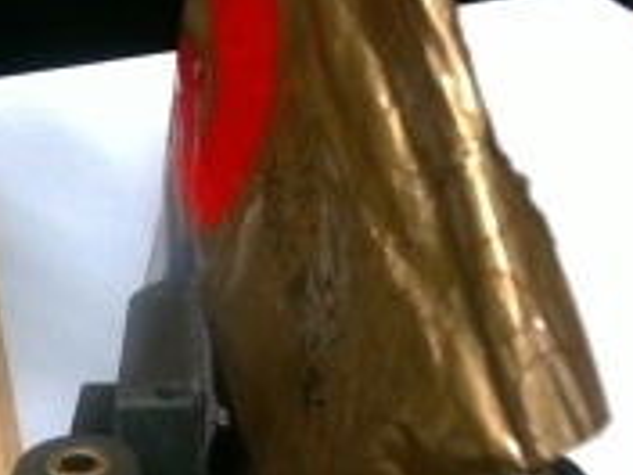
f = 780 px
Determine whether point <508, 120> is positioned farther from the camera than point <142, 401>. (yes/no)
yes
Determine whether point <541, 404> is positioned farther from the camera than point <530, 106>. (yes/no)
no
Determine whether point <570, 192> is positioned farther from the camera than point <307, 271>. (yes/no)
yes
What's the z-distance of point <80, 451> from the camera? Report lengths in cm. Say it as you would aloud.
seven centimetres
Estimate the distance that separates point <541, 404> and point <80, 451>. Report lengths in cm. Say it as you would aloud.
four centimetres
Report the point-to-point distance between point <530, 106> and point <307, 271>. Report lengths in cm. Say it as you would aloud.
fifty centimetres
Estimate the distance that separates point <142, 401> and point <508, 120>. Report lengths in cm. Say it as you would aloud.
forty-eight centimetres
